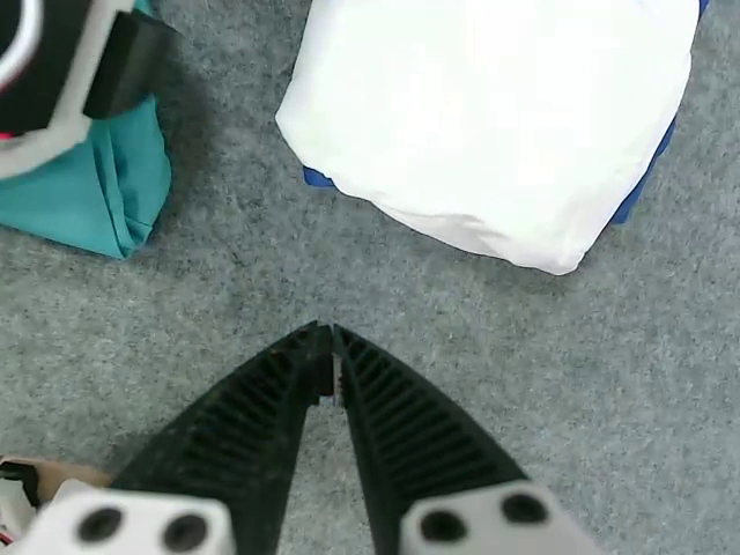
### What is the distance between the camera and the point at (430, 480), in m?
0.086m.

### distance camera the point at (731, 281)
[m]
0.312m.

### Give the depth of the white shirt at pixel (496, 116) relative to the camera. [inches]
8.6in.

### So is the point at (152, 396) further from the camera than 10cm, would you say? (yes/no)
Yes.

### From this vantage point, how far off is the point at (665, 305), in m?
0.306m.

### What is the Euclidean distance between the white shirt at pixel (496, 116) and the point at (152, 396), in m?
0.202m.

